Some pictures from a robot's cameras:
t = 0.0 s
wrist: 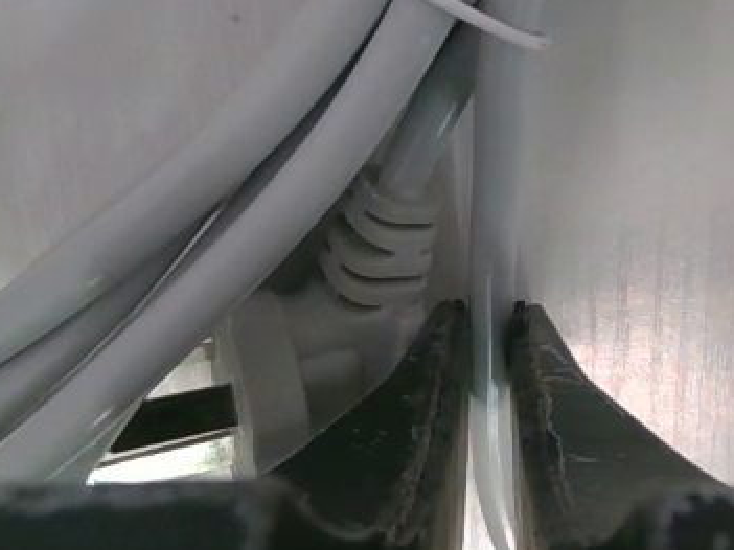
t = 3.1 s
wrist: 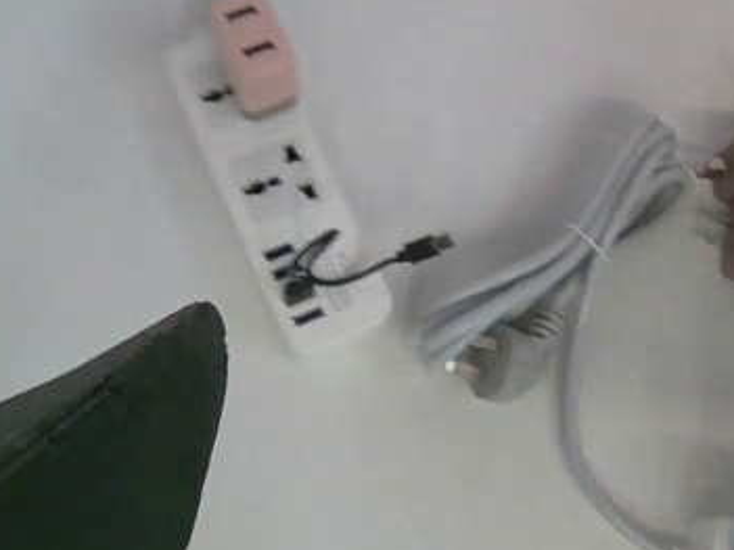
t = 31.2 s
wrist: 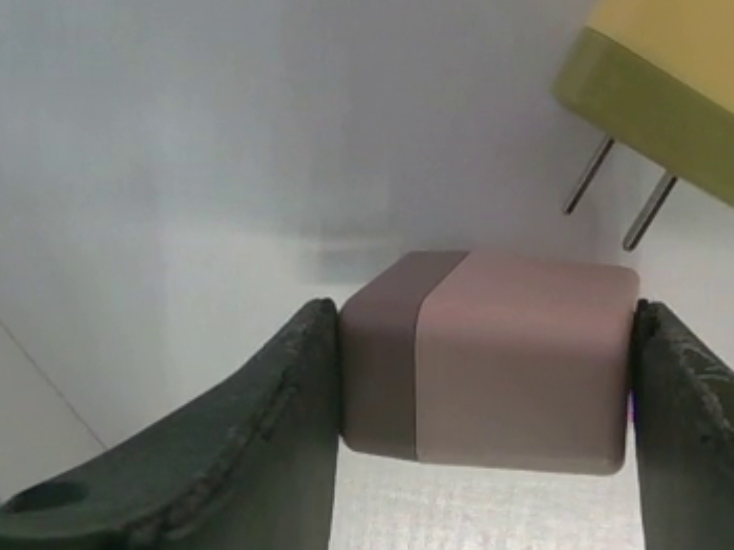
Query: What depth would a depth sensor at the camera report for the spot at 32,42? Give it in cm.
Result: 17.9
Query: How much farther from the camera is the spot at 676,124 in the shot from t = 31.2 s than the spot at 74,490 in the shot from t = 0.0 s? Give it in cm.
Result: 10.1
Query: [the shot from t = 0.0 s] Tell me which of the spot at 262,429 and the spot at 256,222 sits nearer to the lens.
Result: spot at 256,222
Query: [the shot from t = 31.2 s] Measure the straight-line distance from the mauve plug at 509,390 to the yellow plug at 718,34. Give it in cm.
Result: 6.4
